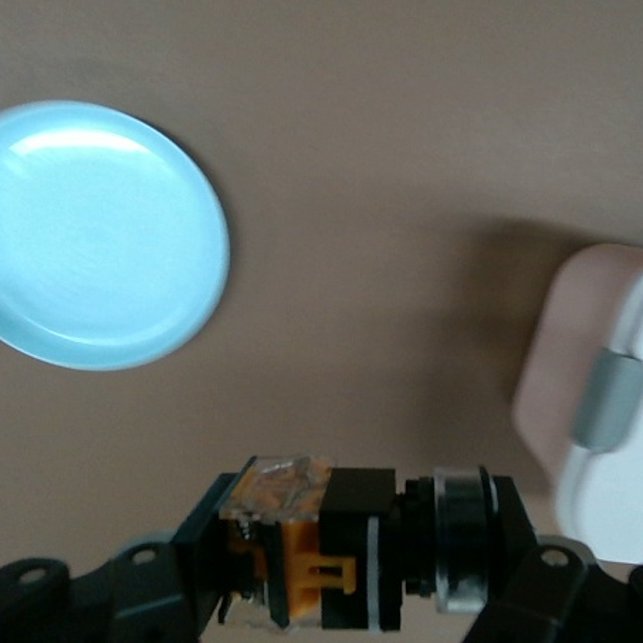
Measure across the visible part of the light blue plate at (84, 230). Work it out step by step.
Physical span ≈ 18.6 cm
Opposite edges: (84, 104), (84, 368)
Span in the image = 368 - 104 = 264 px
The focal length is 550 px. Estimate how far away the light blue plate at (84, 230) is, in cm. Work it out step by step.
Depth = focal length · physical span / span in the image = 550 · 18.6 / 264 = 38.8 cm
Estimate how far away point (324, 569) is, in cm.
12.0
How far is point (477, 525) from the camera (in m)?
0.122
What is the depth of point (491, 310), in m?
0.485
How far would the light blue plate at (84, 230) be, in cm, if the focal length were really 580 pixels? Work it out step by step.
Depth = focal length · physical span / span in the image = 580 · 18.6 / 264 = 40.9 cm
